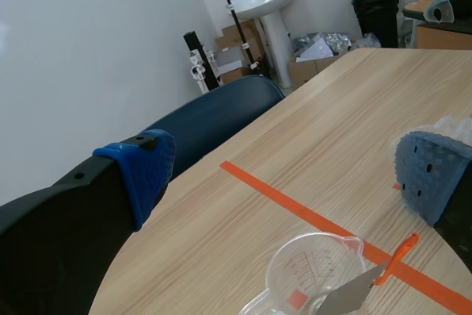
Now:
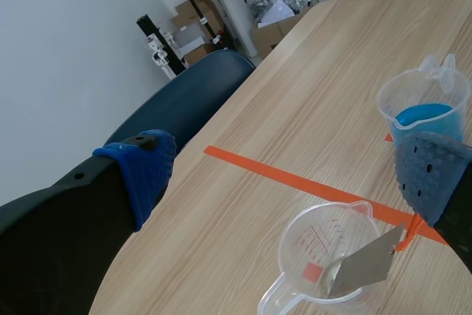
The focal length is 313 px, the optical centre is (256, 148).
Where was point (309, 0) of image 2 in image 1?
[349, 45]
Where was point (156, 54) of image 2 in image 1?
[195, 68]
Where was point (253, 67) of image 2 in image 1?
[282, 96]
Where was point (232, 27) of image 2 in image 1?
[271, 56]
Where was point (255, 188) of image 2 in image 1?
[260, 209]
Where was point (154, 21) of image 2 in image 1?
[200, 38]
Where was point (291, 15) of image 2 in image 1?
[330, 55]
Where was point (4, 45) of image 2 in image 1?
[63, 36]
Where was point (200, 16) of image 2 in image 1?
[243, 41]
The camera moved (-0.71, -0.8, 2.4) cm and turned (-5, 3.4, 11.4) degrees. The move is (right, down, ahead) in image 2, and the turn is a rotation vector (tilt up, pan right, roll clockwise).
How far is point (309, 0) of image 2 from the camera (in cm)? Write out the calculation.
Same point in image 1: (349, 45)
Lens distortion: small
Corrected for the turn = (349, 45) rotated by (5, -3.4, -11.4) degrees = (307, 0)
Parallax in x = 307 - 309 = -2 px, too small to triangulate
Depth by eye ~ 223.1 cm
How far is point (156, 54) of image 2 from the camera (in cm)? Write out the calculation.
Same point in image 1: (195, 68)
Lens distortion: small
Corrected for the turn = (195, 68) rotated by (5, -3.4, -11.4) degrees = (156, 53)
Parallax in y = 53 - 54 = -1 px, too small to triangulate
Depth by eye ~ 170.4 cm
